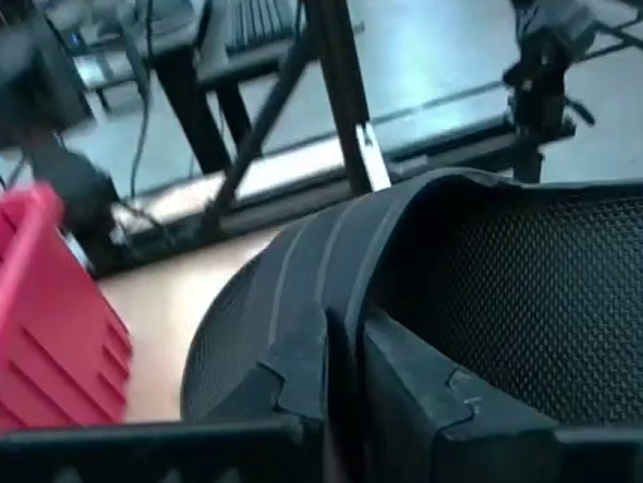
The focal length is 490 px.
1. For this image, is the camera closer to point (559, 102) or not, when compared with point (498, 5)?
yes
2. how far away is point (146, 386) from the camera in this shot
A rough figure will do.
roughly 501 mm
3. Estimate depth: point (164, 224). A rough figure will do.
roughly 667 mm
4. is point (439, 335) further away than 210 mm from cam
no
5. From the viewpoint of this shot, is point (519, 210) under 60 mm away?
no
